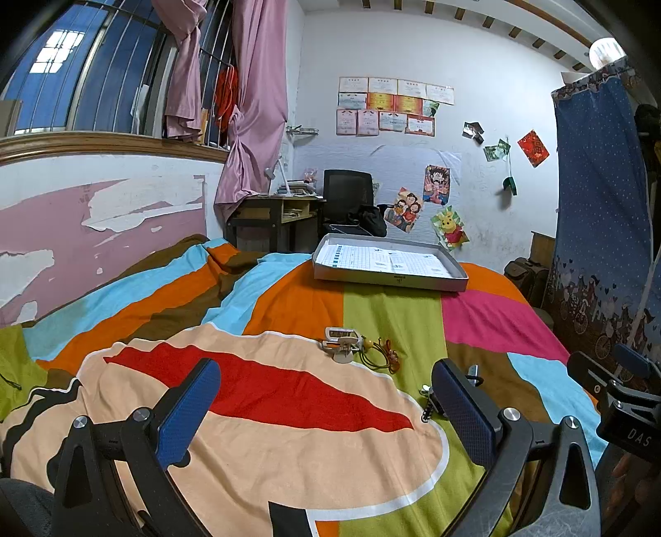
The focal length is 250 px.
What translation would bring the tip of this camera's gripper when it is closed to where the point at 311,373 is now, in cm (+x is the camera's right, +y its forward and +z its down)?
(-2.1, 21.5, 8.6)

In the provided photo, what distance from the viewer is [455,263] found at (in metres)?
0.582

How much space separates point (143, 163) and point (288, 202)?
0.921 m

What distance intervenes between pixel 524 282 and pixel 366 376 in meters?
1.389

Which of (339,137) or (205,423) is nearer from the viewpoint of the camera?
(205,423)

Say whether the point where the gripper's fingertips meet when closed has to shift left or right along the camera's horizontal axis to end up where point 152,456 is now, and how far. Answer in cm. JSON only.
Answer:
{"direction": "left", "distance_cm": 4.7}

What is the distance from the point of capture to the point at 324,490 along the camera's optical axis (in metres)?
0.185

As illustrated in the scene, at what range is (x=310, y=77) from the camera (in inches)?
76.77

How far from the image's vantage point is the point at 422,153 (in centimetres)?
199.5

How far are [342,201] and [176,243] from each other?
1402mm

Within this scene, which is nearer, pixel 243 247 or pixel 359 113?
pixel 243 247

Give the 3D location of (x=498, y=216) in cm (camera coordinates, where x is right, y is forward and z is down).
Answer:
(166.3, 197.5, -69.4)

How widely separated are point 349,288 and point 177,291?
0.578 meters

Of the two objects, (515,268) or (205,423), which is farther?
(515,268)

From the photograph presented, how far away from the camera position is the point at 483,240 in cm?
208.9

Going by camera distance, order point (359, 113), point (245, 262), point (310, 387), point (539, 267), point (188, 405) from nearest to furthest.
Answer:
point (188, 405) < point (310, 387) < point (245, 262) < point (539, 267) < point (359, 113)

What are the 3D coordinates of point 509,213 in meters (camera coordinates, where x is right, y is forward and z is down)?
(1.779, 1.933, -0.724)

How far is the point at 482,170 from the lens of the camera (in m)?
1.887

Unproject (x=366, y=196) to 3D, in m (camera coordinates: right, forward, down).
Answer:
(0.347, 2.109, -0.805)

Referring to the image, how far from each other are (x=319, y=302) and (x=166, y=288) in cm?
57.6

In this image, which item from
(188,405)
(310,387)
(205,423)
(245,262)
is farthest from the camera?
(245,262)

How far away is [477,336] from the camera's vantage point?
445 mm

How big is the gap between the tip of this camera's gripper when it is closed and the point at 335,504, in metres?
0.169

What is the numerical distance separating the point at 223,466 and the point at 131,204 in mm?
978

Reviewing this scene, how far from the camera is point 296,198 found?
58.40 inches

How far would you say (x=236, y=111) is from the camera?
1247 millimetres

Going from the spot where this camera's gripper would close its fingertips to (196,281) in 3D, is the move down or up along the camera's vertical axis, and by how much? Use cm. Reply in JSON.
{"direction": "up", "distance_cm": 5.8}
